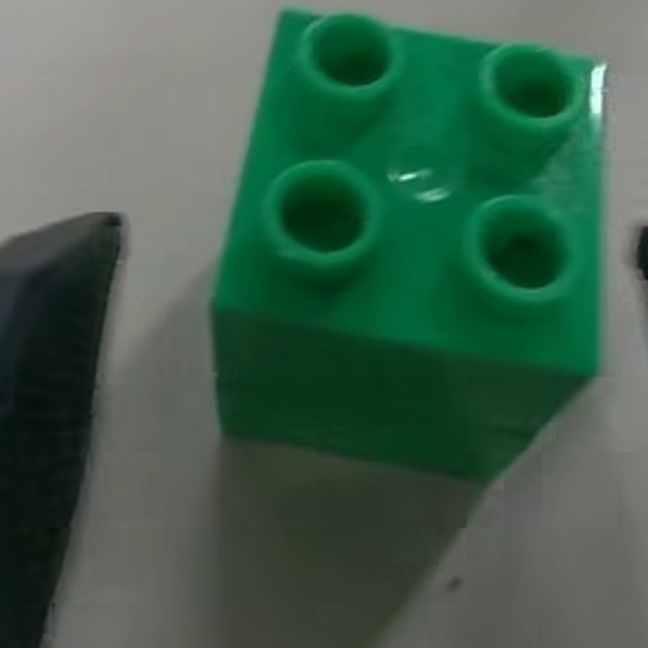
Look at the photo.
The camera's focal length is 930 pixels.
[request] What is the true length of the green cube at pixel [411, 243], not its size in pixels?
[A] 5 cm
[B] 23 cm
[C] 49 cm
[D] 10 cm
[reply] A
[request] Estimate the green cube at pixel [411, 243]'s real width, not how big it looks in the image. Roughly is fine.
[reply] 3 cm
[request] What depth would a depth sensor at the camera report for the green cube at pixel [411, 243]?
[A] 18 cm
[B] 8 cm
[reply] B
